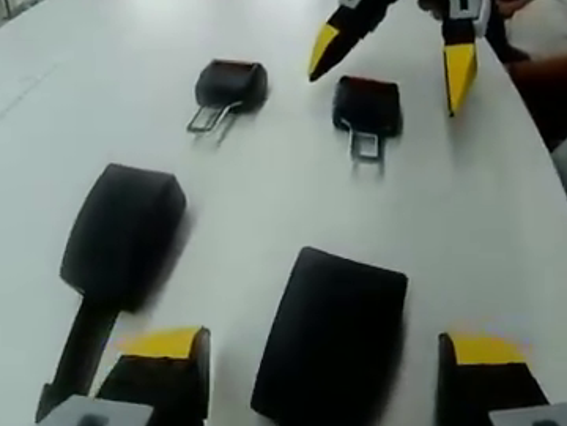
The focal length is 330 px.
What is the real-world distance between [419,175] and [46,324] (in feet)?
0.851

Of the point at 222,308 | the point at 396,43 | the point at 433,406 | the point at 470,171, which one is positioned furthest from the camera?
the point at 396,43

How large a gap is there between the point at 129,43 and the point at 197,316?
39.3 cm

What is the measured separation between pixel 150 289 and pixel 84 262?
0.039m

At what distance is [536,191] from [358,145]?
151 millimetres

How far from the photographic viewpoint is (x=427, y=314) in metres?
0.158

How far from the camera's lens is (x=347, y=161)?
23.0cm

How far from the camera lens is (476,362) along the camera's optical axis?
0.080m

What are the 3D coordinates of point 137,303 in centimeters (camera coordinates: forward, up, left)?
(16.4, -4.9, 7.8)

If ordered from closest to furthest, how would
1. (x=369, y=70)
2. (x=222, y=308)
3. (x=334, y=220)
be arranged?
(x=222, y=308), (x=334, y=220), (x=369, y=70)

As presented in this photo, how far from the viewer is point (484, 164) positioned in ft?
0.750

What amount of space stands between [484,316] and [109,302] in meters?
0.195

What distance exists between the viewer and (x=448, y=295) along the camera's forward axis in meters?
0.164

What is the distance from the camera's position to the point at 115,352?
0.479ft

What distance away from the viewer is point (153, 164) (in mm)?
229

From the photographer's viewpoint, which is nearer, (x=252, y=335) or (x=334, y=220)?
(x=252, y=335)

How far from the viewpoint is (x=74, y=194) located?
211mm

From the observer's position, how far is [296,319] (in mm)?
131

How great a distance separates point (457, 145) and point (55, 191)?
12.56 inches

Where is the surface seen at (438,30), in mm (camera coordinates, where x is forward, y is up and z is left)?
(418, 276, -234)

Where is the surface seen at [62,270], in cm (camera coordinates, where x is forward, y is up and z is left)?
(15.0, -3.3, 11.8)

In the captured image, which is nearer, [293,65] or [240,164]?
[240,164]

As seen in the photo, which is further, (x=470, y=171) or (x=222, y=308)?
(x=470, y=171)
